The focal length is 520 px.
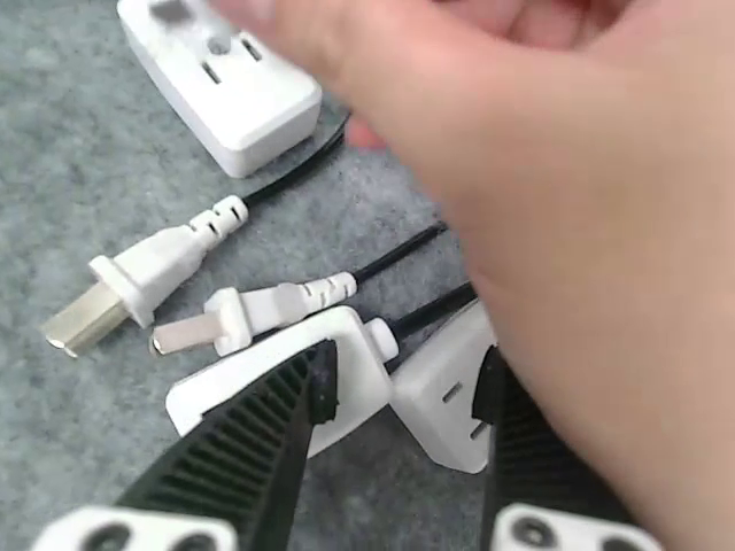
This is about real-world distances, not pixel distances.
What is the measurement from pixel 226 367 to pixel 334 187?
6.2 cm

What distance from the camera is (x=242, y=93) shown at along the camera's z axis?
0.128 meters

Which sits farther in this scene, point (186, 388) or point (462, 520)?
point (462, 520)

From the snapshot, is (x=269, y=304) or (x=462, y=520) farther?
(x=462, y=520)

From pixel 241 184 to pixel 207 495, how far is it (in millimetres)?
88

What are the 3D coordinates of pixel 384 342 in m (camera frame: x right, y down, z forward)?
(0.001, 0.018, 0.136)

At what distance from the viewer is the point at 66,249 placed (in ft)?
0.423

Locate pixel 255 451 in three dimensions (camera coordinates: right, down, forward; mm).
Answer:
(-22, 31, 92)

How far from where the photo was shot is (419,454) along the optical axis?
14.8 centimetres

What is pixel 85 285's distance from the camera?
12.9 cm

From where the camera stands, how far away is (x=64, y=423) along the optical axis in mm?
124

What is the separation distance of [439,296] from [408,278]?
0.011m

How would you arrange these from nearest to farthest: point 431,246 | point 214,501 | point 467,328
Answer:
1. point 214,501
2. point 467,328
3. point 431,246

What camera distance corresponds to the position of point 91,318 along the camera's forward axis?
11.1 centimetres

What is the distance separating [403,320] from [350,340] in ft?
0.085

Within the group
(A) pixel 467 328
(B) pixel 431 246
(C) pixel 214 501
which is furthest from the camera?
(B) pixel 431 246

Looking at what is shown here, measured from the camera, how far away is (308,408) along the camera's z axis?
0.359ft

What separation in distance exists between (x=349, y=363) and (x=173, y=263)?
4.7 centimetres

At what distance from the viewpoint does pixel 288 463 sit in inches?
3.78

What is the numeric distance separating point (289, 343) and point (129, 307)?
1.42 inches

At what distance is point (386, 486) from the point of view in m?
0.144

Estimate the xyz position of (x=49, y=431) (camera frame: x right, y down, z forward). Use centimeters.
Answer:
(-7.8, 3.7, 12.3)

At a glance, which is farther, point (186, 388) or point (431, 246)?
point (431, 246)
